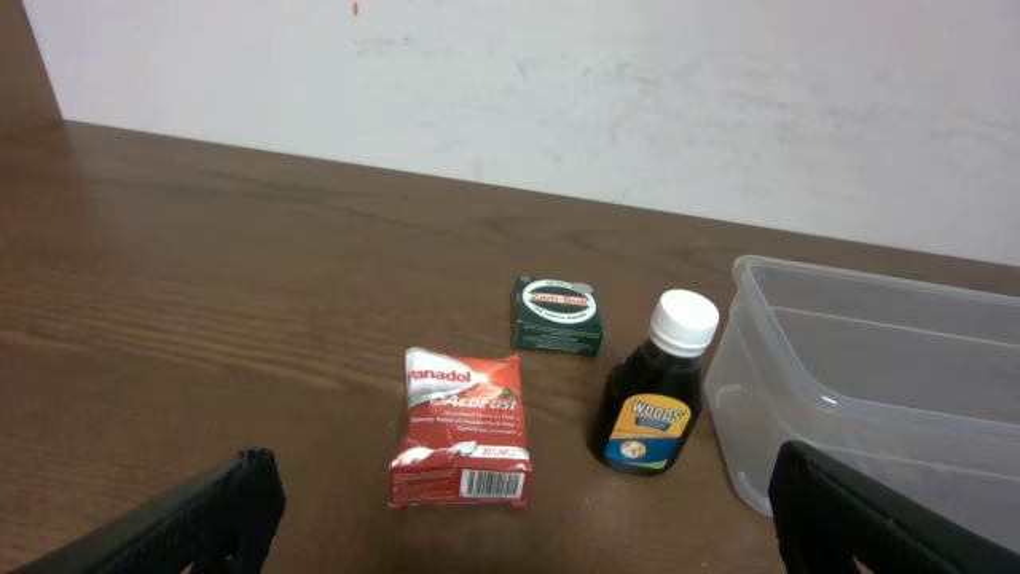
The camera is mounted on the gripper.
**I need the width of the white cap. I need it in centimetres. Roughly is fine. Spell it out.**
Three centimetres

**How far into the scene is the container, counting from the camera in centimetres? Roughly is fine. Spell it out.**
Thirty-six centimetres

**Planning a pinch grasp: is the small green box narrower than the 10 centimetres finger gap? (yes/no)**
Yes

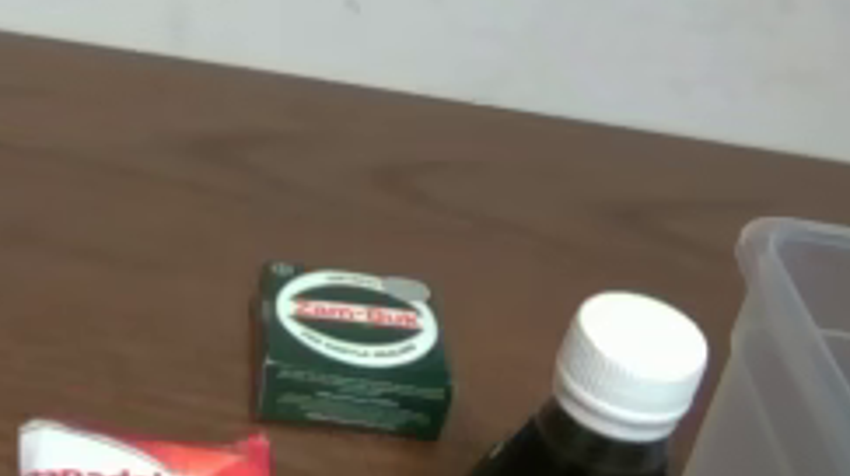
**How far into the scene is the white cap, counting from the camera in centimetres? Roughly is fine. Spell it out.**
Twenty-four centimetres

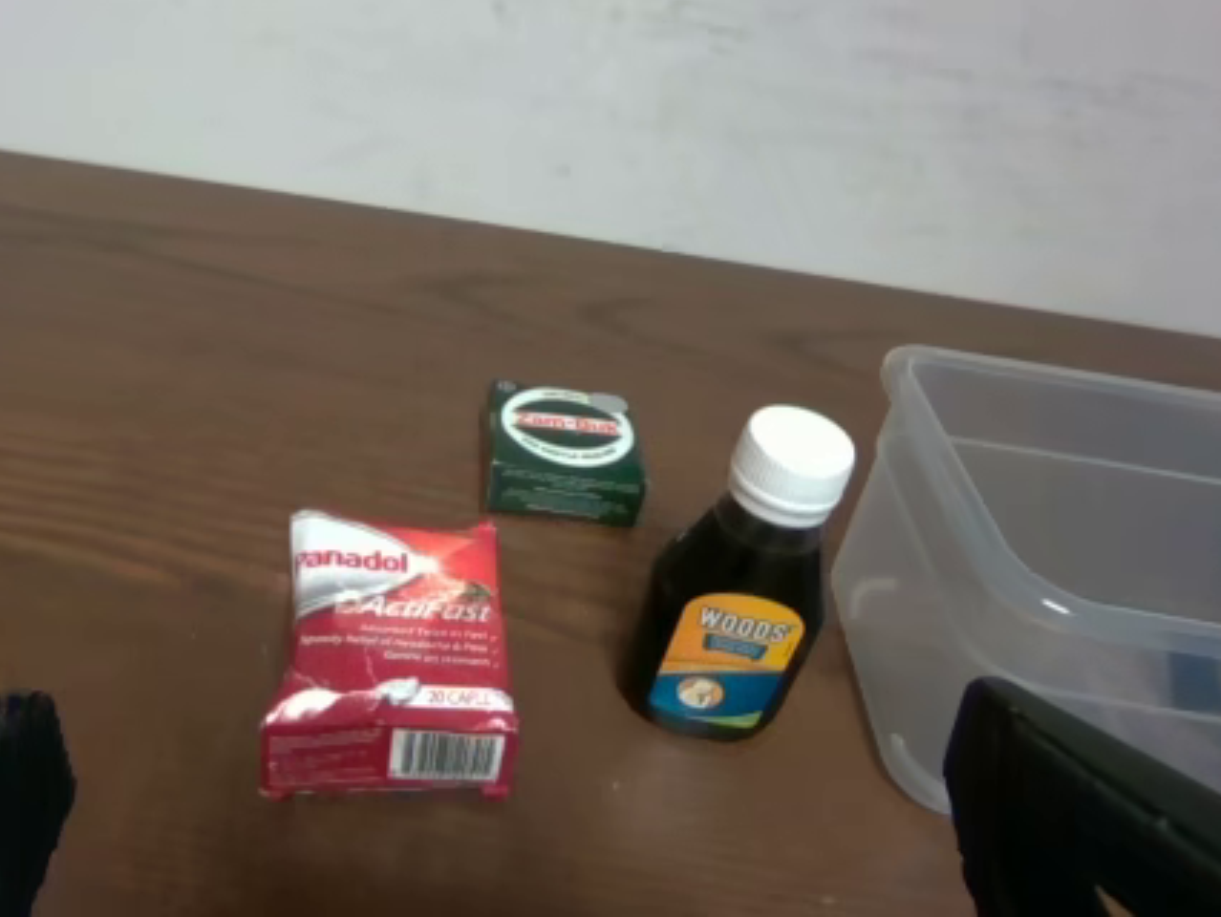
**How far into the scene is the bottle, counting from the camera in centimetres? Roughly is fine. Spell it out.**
Twenty-seven centimetres

